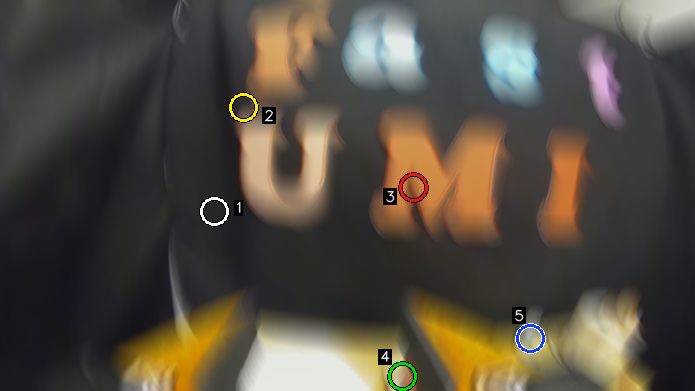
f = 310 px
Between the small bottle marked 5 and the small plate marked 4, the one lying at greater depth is the small plate.
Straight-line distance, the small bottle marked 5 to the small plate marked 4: 30.6 centimetres.
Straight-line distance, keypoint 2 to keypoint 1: 39.1 centimetres.
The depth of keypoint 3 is 81.2 centimetres.
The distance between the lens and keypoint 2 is 85.5 centimetres.
